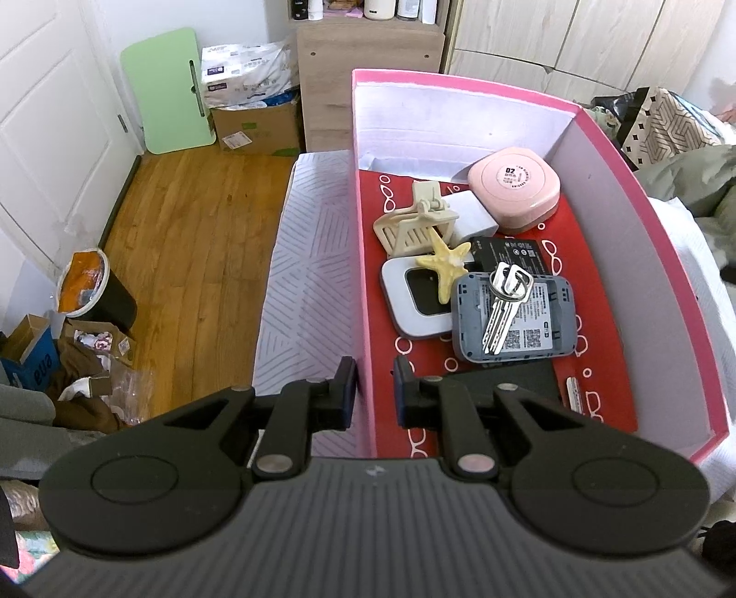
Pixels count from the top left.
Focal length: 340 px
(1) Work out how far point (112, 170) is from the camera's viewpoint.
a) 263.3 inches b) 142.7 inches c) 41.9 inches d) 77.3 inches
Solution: c
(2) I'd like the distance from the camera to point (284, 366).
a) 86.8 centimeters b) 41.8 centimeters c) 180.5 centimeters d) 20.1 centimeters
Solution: d
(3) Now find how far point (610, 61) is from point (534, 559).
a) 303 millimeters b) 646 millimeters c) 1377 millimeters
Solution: c
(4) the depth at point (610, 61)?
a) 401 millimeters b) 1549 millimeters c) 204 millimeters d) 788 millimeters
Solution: d
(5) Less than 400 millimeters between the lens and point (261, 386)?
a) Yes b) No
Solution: a
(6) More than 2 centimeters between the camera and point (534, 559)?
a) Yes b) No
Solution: a
